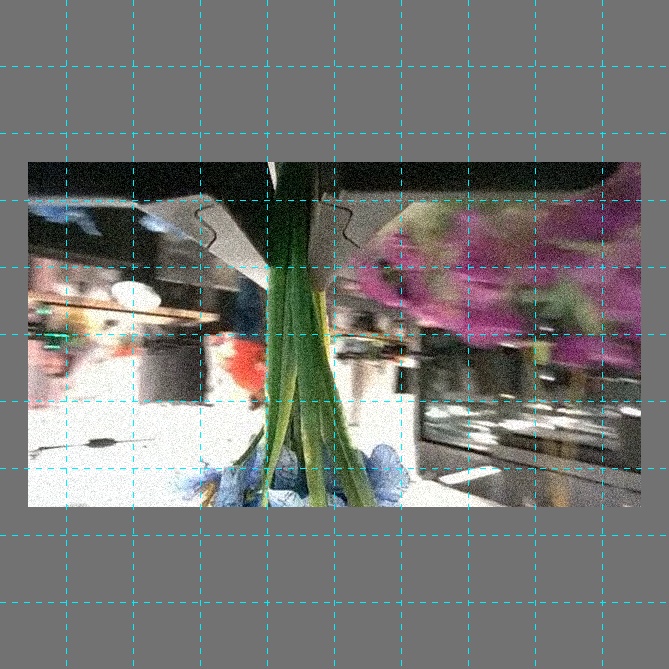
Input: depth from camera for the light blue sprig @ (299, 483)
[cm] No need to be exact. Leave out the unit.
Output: 10
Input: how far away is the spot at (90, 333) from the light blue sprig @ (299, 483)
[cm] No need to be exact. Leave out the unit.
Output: 313
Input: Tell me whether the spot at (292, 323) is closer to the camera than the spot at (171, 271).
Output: yes
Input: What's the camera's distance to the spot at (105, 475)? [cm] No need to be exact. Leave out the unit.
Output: 362
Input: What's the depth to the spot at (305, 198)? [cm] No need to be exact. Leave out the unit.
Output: 9
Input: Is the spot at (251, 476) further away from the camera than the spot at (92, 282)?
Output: no
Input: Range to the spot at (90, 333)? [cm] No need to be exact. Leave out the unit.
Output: 263
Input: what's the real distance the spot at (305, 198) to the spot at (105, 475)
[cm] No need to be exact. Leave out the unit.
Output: 453
